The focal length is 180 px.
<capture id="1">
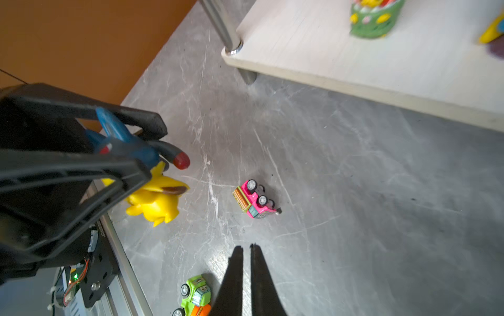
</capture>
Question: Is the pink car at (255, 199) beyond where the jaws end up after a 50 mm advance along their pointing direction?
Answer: yes

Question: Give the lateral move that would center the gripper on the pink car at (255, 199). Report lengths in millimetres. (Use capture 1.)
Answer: right 13 mm

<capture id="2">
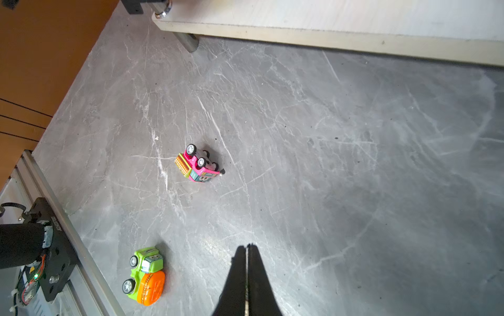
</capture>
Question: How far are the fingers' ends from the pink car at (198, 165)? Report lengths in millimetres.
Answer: around 126 mm

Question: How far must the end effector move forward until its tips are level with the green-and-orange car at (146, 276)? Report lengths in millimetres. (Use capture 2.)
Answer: around 58 mm

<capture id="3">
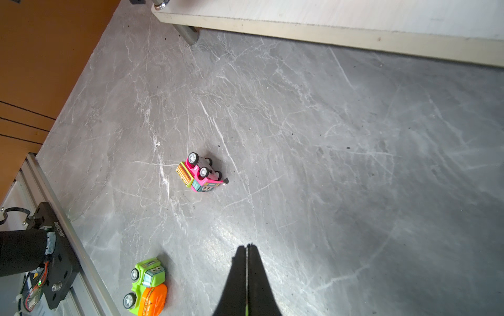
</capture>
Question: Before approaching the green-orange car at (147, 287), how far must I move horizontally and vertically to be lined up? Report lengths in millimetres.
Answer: left 106 mm; down 123 mm

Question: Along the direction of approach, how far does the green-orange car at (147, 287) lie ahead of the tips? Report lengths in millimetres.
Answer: around 50 mm

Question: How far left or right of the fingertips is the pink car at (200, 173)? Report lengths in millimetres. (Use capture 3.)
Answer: left 48 mm

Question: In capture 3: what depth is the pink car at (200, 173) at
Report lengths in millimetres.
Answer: around 194 mm

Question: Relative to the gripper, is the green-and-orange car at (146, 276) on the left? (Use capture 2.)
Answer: yes

